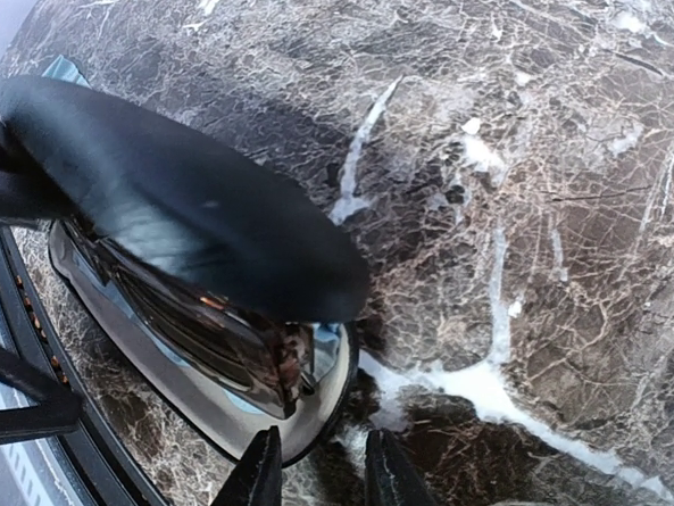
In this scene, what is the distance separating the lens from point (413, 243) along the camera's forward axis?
11.0cm

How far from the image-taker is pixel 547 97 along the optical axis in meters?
0.102

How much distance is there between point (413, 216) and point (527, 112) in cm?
4.9

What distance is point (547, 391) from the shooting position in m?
0.089

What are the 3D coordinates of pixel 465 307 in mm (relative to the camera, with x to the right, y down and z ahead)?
(35, 15, 101)

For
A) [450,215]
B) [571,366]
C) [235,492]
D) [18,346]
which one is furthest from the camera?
[18,346]

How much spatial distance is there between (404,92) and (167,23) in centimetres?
15.8

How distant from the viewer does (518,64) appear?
0.107 metres

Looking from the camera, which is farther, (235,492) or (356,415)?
(356,415)

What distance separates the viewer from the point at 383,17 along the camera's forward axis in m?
0.129

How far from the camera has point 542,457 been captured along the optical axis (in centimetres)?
8.5

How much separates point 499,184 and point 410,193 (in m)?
0.026

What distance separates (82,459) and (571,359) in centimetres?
21.2

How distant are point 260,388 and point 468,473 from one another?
0.202ft

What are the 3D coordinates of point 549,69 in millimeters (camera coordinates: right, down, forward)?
(69, -58, 103)

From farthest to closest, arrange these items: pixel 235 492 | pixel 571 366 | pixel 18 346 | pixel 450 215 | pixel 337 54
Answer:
pixel 18 346 → pixel 337 54 → pixel 450 215 → pixel 571 366 → pixel 235 492

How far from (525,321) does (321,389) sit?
0.187 ft

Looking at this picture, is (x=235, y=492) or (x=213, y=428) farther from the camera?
(x=213, y=428)

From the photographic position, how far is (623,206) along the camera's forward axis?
8.9cm

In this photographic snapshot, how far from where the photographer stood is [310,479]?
107 mm

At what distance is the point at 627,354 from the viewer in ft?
0.269

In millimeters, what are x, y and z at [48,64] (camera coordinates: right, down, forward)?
(-262, -173, 258)
